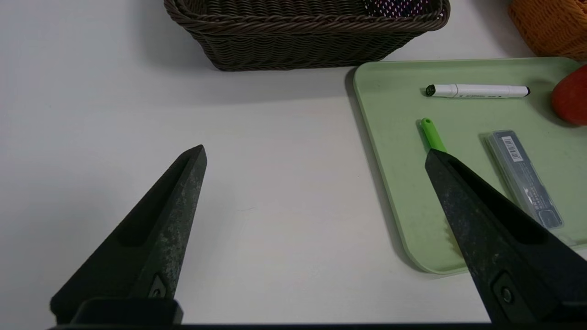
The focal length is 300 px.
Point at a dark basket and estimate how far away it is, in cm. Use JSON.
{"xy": [257, 35], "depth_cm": 27.7}
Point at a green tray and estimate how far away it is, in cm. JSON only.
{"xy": [392, 83], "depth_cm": 39.1}
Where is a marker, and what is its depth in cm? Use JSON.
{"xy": [455, 90], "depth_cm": 38.3}
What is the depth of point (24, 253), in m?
0.253
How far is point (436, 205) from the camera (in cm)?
32.3
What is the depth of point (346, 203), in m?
0.313
